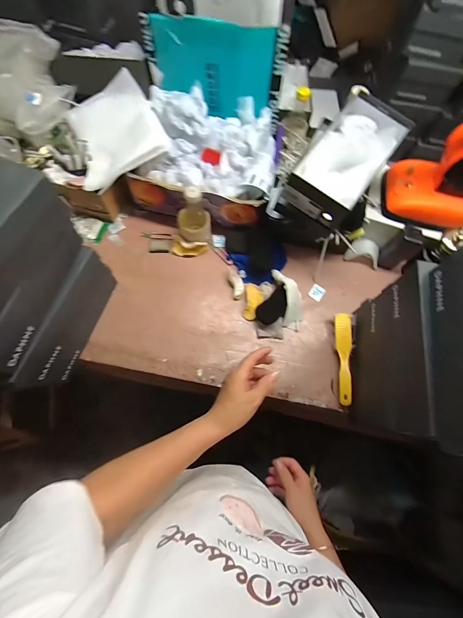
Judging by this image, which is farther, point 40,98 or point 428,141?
point 428,141

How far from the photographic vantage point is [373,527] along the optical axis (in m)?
0.932

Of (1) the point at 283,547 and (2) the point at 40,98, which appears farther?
(2) the point at 40,98

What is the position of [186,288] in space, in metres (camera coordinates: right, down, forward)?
(-0.128, -0.060, 0.776)

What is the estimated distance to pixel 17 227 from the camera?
0.396m

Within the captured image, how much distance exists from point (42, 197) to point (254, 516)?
532mm

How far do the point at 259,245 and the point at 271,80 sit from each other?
1.349 ft

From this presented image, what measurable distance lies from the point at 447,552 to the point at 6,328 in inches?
49.95

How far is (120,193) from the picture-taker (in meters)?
0.819

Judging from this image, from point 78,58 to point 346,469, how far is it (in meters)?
1.589

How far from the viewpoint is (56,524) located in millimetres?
253

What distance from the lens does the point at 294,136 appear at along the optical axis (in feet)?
2.715

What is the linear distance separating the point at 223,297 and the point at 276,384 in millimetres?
269

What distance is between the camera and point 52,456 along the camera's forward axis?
117.8 centimetres

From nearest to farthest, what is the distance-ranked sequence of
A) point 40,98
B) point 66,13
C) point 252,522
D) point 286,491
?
1. point 252,522
2. point 286,491
3. point 40,98
4. point 66,13

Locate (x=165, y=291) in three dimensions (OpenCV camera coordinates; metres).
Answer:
(-0.186, -0.050, 0.768)

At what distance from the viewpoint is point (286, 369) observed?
2.301 ft

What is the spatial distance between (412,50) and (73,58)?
95.3 centimetres

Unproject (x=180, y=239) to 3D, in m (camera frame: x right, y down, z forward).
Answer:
(-0.148, -0.201, 0.786)

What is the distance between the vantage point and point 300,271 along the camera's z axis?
851mm

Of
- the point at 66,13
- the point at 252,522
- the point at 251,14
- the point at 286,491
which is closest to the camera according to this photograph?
the point at 252,522

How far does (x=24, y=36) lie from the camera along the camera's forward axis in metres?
0.694

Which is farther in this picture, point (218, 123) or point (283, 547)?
point (218, 123)
